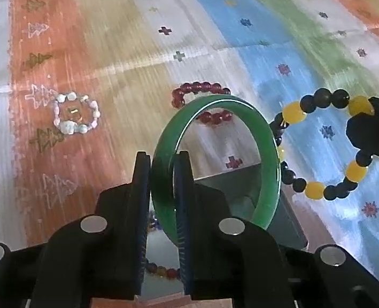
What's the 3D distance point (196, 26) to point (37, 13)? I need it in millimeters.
261 millimeters

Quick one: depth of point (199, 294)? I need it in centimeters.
7.3 centimeters

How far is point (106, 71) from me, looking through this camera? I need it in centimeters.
41.1 centimeters

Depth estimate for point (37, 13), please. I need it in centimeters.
45.3 centimeters

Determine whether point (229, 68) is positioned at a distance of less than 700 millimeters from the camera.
yes

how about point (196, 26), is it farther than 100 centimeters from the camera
no

